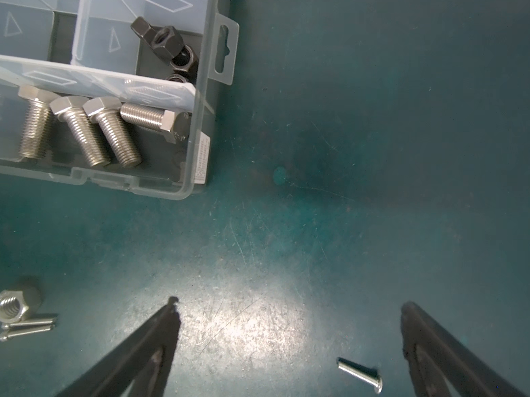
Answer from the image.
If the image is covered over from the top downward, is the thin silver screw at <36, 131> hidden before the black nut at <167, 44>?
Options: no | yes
no
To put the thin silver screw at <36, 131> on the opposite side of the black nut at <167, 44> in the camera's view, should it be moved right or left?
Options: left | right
right
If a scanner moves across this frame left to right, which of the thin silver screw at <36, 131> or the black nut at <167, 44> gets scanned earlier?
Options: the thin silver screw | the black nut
the thin silver screw
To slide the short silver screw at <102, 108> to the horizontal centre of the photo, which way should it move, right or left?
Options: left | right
right
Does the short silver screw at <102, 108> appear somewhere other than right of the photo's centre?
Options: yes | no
yes
